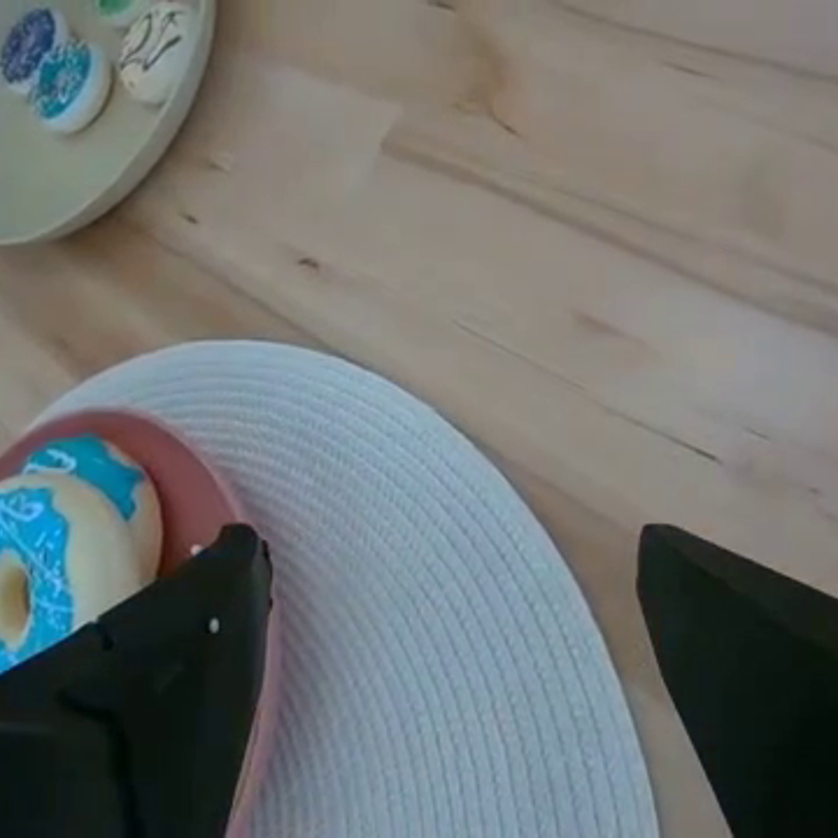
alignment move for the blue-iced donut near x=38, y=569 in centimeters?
12.0 centimeters to the left, then 7.1 centimeters down

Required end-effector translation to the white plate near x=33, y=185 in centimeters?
19.8 centimeters to the left, then 3.5 centimeters up, then 32.8 centimeters forward

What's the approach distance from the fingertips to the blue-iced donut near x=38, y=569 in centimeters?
11.2 centimeters

